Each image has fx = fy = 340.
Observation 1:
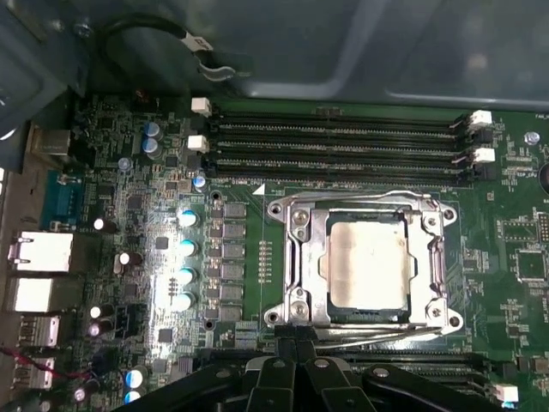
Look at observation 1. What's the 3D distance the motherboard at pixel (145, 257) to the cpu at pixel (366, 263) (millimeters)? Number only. 115
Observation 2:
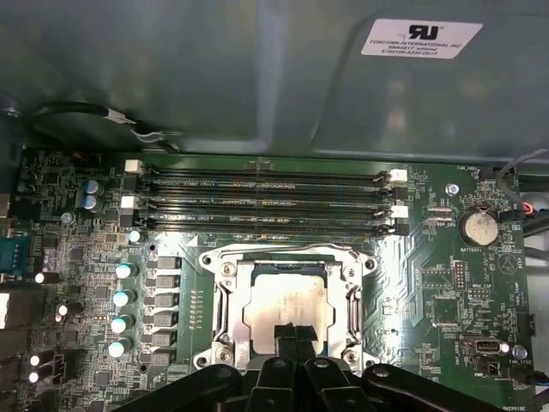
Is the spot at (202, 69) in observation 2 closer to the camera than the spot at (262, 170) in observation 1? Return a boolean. true
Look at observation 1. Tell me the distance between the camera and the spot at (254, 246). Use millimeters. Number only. 181
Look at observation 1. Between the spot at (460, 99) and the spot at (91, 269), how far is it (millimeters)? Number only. 220
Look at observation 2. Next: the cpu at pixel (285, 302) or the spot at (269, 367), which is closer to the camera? spot at (269, 367)
